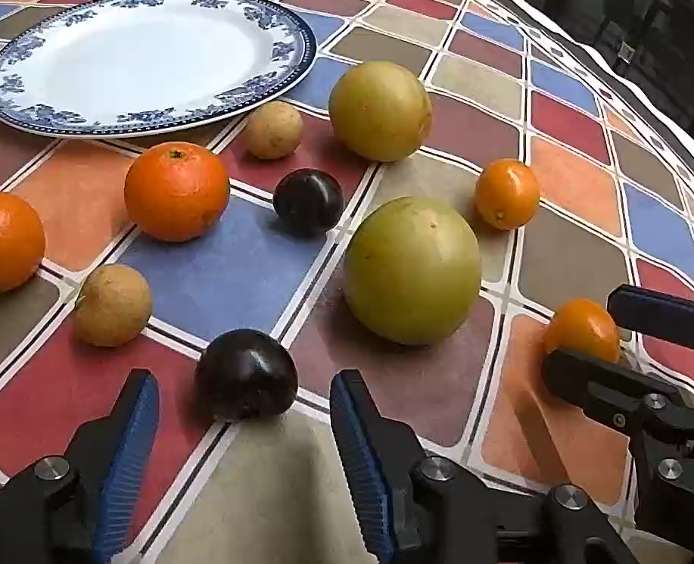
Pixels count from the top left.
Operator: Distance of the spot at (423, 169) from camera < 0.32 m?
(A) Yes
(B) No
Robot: (A) Yes
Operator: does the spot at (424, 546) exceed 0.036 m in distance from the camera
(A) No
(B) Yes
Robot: (B) Yes
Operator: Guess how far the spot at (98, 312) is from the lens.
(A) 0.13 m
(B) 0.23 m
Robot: (A) 0.13 m
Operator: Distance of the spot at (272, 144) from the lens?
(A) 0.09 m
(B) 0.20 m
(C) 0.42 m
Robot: (B) 0.20 m
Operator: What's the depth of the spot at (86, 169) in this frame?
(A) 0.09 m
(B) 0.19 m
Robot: (B) 0.19 m
